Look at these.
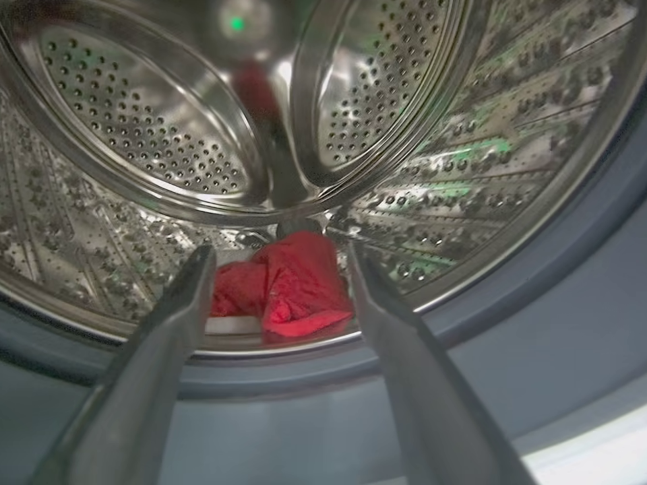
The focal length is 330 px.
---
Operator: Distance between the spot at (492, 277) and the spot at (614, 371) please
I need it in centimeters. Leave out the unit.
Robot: 7.3
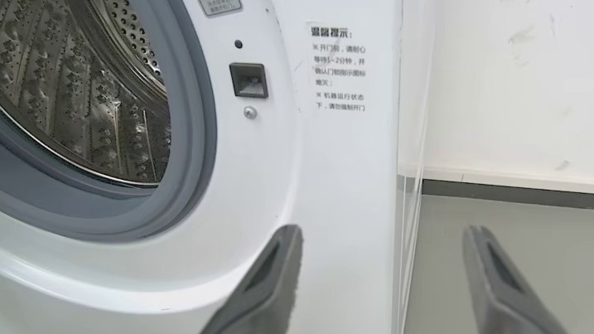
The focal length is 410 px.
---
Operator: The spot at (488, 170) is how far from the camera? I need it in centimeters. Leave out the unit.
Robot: 85.7
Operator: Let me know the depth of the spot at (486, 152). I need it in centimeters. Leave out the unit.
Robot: 84.0
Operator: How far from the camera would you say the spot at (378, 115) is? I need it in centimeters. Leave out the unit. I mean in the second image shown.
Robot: 24.2
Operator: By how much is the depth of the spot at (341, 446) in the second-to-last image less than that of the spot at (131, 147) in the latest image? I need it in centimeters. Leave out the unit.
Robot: 53.2
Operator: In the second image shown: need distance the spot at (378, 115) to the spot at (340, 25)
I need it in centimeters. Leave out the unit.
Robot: 5.4
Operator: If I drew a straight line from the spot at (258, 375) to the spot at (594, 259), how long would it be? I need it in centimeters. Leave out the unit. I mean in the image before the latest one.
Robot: 18.3
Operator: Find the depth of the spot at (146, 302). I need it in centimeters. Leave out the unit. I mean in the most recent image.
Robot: 44.5
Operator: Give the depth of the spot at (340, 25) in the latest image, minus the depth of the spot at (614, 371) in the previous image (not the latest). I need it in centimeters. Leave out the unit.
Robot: 7.3
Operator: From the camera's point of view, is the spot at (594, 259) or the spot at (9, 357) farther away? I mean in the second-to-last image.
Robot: spot at (594, 259)
